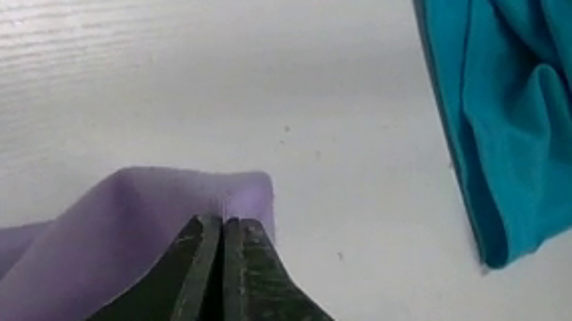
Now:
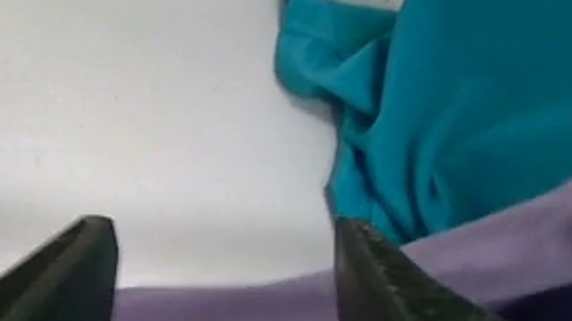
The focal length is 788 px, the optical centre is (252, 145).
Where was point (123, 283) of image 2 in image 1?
[112, 165]
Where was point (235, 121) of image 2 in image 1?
out of view
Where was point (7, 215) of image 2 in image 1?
out of view
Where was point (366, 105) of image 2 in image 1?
out of view
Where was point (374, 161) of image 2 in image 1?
out of view
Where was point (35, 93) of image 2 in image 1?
out of view
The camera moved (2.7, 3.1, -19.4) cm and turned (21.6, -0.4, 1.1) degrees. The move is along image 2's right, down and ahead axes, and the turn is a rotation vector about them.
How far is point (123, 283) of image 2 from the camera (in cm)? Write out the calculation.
In image 1: (112, 165)
Lens distortion: small
Without the rotation = (112, 165) rotated by (-21.6, 0.4, -1.1) degrees = (109, 483)
Parallax in y = 483 − 283 = 200 px
Pixels from centre = 483 − 145 = 338 px
Depth = (focal length × move down − pixels from centre × move ahead) ÷ parallax = (788 × 3.1 − 338 × (-19.4)) ÷ 200 = (2442.8 − (-6557.2)) ÷ 200 = 9000 ÷ 200 = 45.0 cm
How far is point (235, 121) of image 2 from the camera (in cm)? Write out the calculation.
In image 1: out of view, so can't triangulate
Estimated depth ≈ 56.9 cm
